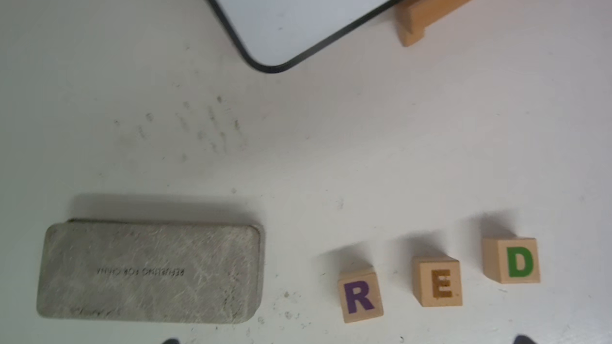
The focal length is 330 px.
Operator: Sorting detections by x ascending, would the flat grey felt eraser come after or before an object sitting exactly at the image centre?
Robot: before
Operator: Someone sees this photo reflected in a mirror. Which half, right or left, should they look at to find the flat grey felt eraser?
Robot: right
